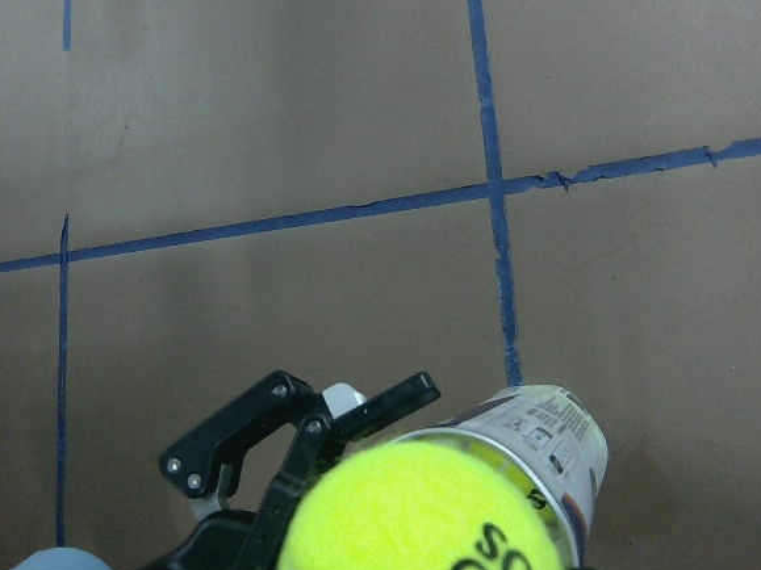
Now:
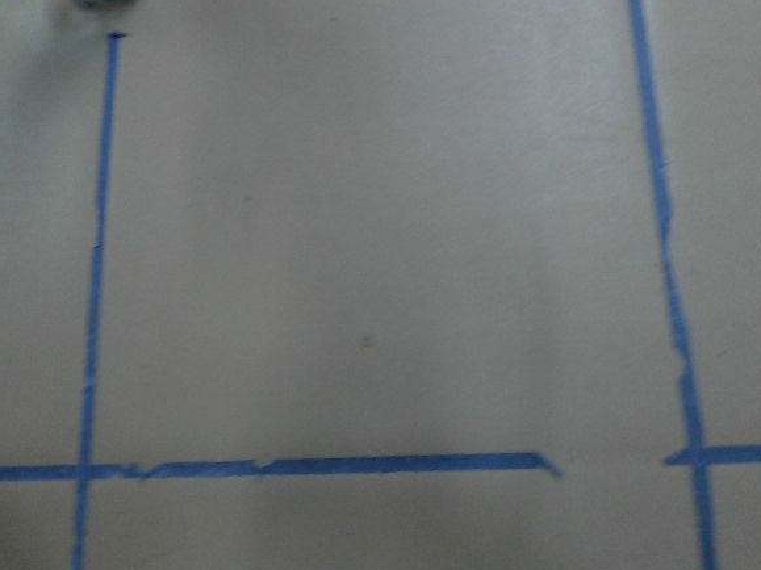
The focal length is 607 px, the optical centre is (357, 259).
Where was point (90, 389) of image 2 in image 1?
[487, 110]
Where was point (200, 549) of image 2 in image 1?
[649, 244]
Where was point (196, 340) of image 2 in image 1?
[610, 38]
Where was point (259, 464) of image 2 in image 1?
[710, 149]
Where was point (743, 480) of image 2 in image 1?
out of view
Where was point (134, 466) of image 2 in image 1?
[555, 175]
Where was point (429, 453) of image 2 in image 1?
out of view
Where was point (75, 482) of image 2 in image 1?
[487, 200]
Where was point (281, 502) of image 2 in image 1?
[747, 184]
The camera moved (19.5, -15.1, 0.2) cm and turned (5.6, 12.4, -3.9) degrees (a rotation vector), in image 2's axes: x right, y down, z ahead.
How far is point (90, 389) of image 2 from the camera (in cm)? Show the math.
Same point in image 1: (487, 110)
Lens distortion: small
Without the rotation = (487, 110) rotated by (-5.6, -12.4, 3.9) degrees = (360, 179)
Parallax in x = 360 - 90 = 270 px
Pixels from centre = 360 - 357 = 3 px
Depth = (focal length × move right - pixels from centre × move ahead) / parallax = (607 × 19.5 - 3 × 0.2) / 270 = (11836.5 - 0.6) / 270 = 11835.9 / 270 = 43.8 cm
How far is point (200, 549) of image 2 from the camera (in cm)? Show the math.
Same point in image 1: (649, 244)
Lens distortion: small
Without the rotation = (649, 244) rotated by (-5.6, -12.4, 3.9) degrees = (500, 317)
Parallax in x = 500 - 200 = 300 px
Pixels from centre = 500 - 357 = 143 px
Depth = (focal length × move right - pixels from centre × move ahead) / parallax = (607 × 19.5 - 143 × 0.2) / 300 = (11836.5 - 28.6) / 300 = 11807.9 / 300 = 39.4 cm
